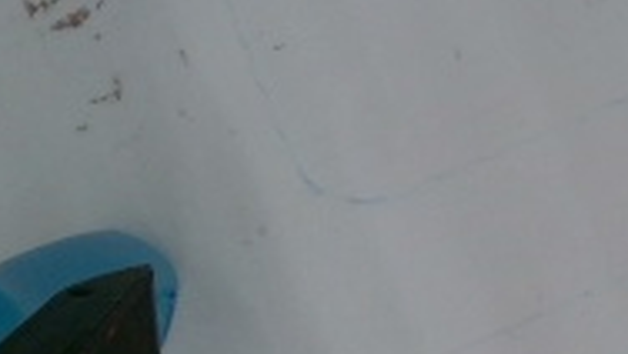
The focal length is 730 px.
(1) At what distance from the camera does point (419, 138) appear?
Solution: approximately 12 in
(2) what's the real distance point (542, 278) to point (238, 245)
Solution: approximately 5 in
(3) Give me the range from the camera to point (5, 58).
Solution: approximately 13 in
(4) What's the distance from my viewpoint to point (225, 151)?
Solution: approximately 12 in
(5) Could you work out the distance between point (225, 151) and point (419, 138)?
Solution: approximately 3 in
